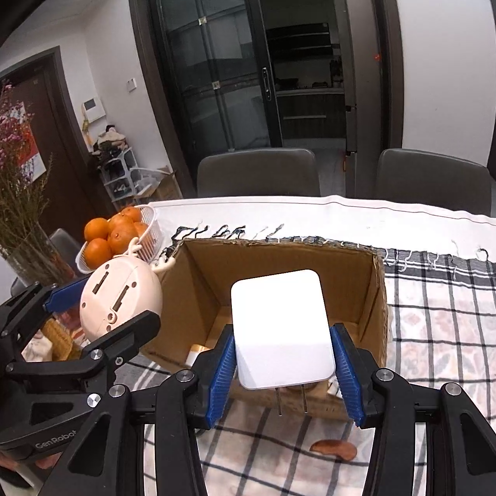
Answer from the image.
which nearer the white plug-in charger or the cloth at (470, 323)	The white plug-in charger.
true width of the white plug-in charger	43 mm.
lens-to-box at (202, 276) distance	327 mm.
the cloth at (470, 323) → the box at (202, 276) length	428 mm.
